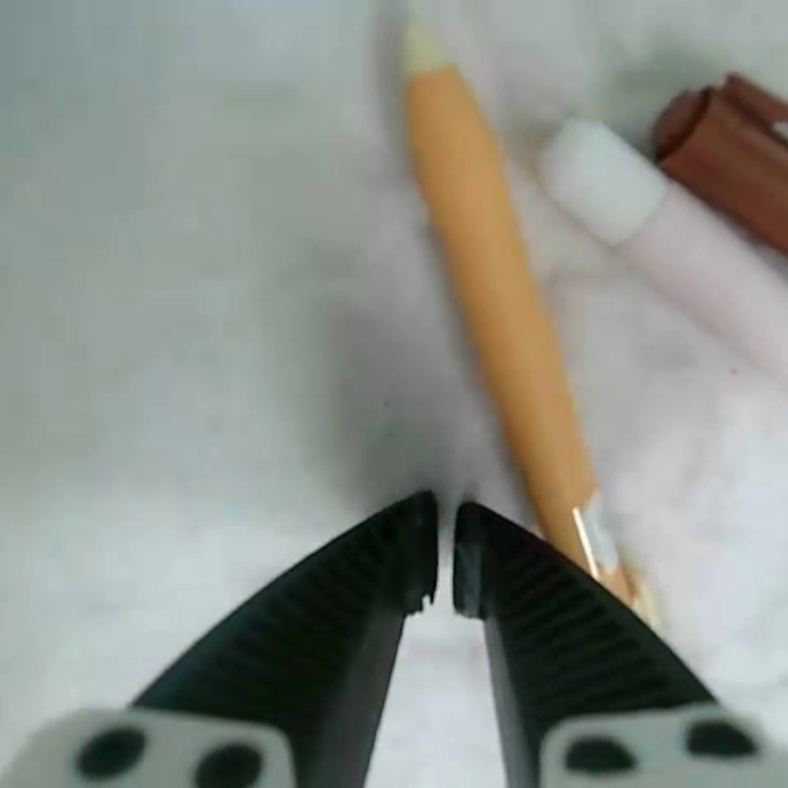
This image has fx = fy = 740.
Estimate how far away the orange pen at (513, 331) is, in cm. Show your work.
Real span ≈ 1.3 cm
Opposite edges: (473, 345), (550, 320)
Span in the image = √((550 - 473)² + (345 - 320)²) = 81 px
Distance from the camera = focal length · real span / span in the image = 740 · 1.3 / 81 = 11.9 cm
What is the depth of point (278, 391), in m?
0.125
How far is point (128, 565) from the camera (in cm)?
13.5
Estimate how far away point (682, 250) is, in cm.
11.3
